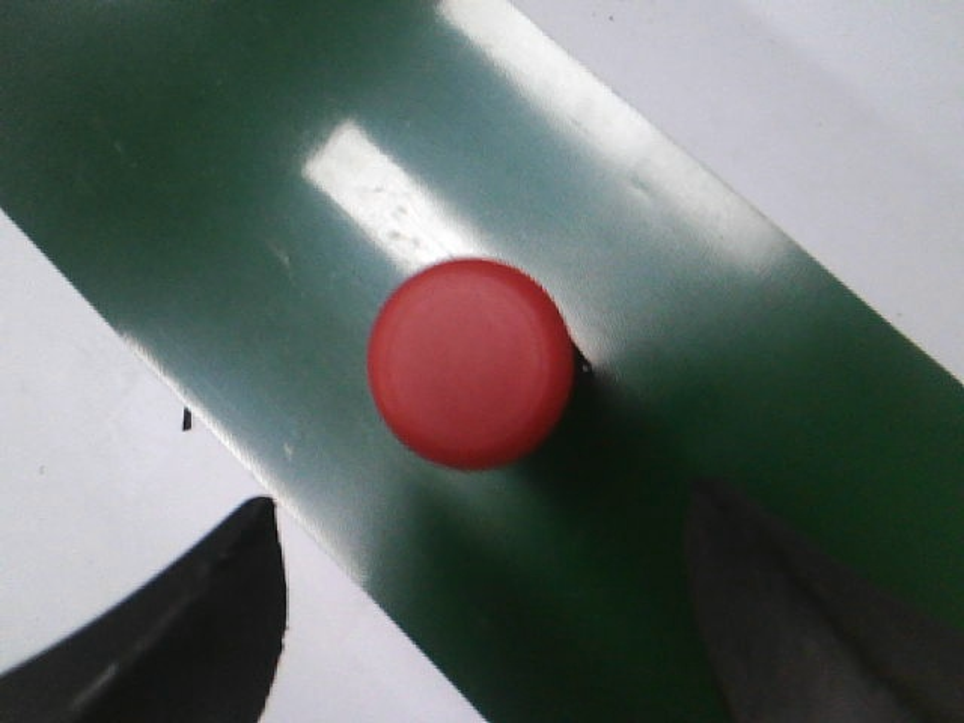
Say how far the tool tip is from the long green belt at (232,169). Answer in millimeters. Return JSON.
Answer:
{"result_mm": 153}
